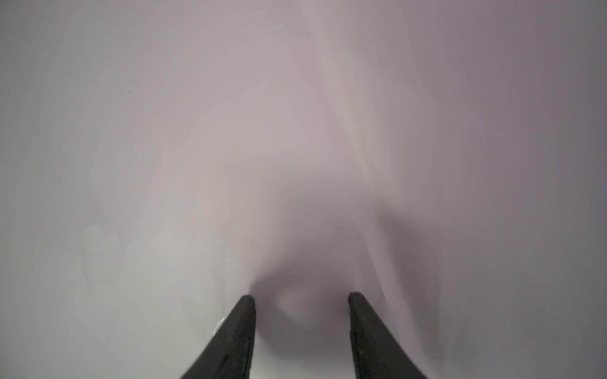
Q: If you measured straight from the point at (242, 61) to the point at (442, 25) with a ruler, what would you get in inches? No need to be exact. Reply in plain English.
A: That's roughly 4 inches.
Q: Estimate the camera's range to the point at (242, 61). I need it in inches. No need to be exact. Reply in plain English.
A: The camera is 4 inches from the point at (242, 61).
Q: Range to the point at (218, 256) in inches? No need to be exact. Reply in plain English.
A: Depth: 4 inches.
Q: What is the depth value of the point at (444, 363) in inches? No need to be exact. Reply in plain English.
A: Roughly 4 inches.
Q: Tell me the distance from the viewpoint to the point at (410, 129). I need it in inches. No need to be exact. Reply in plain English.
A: It's 4 inches away.
